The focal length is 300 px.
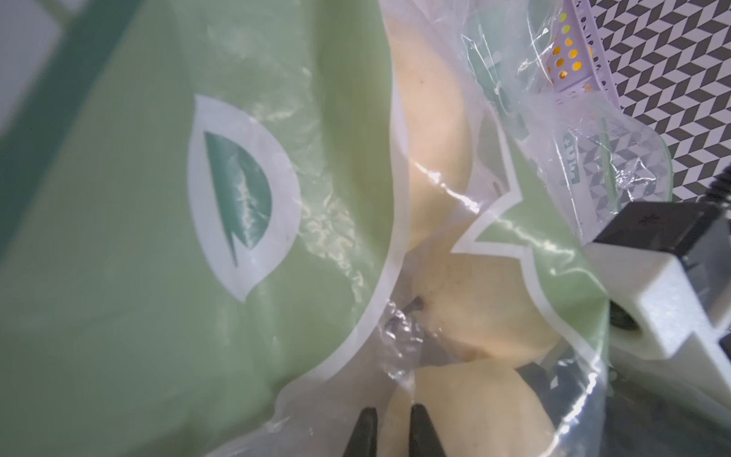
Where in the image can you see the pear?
(482, 325)

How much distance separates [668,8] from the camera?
0.562 metres

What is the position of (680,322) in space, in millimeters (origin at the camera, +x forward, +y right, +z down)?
(108, 118, 33)

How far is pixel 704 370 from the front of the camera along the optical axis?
11.3 centimetres

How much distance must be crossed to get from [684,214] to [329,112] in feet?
0.457

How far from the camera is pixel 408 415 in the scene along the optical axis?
0.084 metres

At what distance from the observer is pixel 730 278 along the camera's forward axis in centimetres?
11.4

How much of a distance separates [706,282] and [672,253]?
21mm

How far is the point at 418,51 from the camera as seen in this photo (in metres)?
0.081

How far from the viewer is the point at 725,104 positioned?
1.664 ft

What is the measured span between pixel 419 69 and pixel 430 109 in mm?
10

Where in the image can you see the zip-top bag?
[153,278]

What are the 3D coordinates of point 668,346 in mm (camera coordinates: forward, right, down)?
(108, 114, 41)

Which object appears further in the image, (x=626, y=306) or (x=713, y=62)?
(x=713, y=62)

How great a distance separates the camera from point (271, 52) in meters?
0.079

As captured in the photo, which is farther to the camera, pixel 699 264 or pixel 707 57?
pixel 707 57

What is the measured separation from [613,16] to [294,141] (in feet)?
2.794

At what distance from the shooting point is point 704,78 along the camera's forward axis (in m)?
0.527
